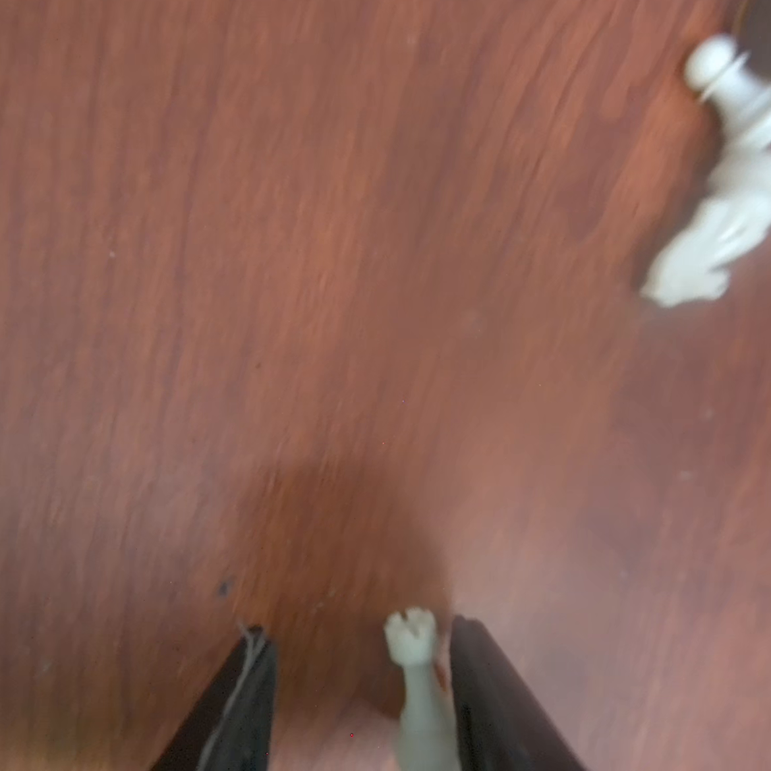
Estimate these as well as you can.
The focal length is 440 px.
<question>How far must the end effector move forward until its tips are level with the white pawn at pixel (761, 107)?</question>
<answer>40 mm</answer>
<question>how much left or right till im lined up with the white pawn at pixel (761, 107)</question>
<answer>right by 79 mm</answer>
